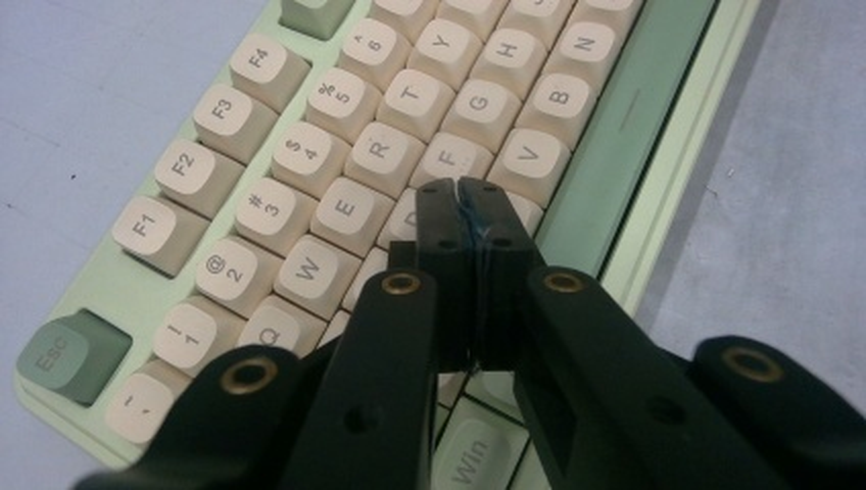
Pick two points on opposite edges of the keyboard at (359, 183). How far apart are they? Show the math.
Physical size ≈ 19.0 cm
Edge pixels: (86, 266), (727, 72)
Size in pixels = √((727 − 86)² + (266 − 72)²) = 670 px
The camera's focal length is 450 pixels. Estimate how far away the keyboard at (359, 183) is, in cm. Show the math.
Depth = focal length × physical size / size in pixels = 450 × 19.0 / 670 = 12.8 cm
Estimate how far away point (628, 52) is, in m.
0.124
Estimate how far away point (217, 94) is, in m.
0.126
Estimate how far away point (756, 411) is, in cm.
5.5
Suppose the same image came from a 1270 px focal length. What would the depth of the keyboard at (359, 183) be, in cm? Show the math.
Depth = focal length × physical size / size in pixels = 1270 × 19.0 / 670 = 36.0 cm
